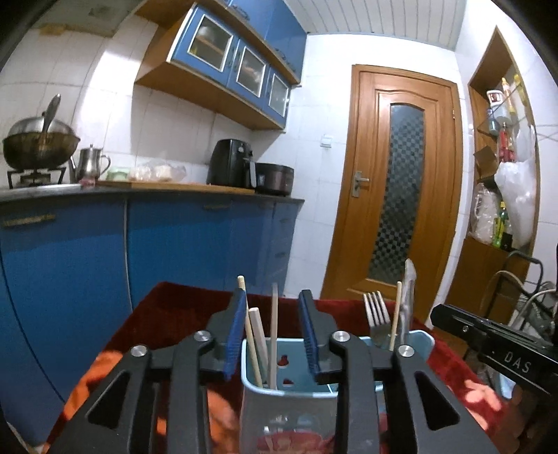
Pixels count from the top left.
Query: Estimate the distance between the camera and the light blue utensil box at (296, 395).
Result: Somewhere near 10.3cm.
Query: Which sits further from the lens, the spot at (98, 229) or the spot at (236, 257)?
Result: The spot at (236, 257) is further away.
Query: Which has more distance from the camera: the spot at (317, 198) or the wooden door at (394, 196)?
Result: It would be the spot at (317, 198).
Query: Depth to the spot at (375, 205), please.
Result: The camera is 133.7cm from the spot at (375, 205).
Query: I'd like the distance from the camera to the spot at (402, 244).
Result: About 128.4cm.
Query: distance camera the spot at (411, 95)
Result: That's 106.3cm.
Query: How much is the distance from the light blue utensil box at (296, 395) to the wooden door at (394, 196)?
Result: It's about 146.4cm.
